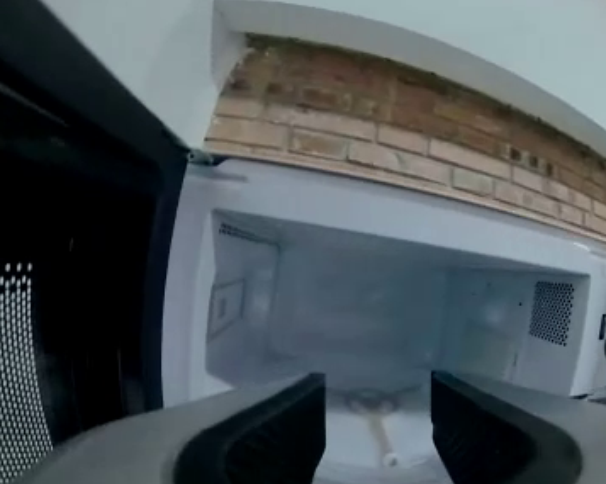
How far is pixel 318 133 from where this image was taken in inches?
20.45

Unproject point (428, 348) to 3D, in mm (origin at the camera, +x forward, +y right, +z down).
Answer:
(376, 205, 186)

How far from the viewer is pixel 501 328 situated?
222 millimetres

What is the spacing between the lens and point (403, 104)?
0.52 metres

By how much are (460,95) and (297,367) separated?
702 millimetres

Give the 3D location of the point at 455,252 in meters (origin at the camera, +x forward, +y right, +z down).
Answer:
(0.136, 0.092, 0.006)

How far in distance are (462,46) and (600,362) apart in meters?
0.57

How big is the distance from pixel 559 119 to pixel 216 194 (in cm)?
79.3

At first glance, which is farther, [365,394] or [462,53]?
[462,53]

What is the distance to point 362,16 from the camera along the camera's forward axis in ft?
1.25

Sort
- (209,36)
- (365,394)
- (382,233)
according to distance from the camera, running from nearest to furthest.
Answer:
(382,233) → (365,394) → (209,36)

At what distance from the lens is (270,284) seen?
1.267 ft

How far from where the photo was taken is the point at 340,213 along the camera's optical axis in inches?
5.25

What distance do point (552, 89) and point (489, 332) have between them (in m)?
0.59

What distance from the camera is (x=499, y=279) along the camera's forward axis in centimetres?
24.3

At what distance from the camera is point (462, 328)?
1.016ft

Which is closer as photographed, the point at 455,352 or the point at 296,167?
the point at 296,167

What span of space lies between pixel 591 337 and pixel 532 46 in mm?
674

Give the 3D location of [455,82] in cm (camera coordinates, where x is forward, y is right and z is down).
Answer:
(51.4, 36.5, -42.3)

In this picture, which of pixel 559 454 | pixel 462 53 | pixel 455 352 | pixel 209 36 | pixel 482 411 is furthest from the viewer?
pixel 209 36

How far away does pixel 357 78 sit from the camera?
1.726 feet

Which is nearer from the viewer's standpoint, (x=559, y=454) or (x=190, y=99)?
(x=559, y=454)

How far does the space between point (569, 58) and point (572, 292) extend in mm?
741
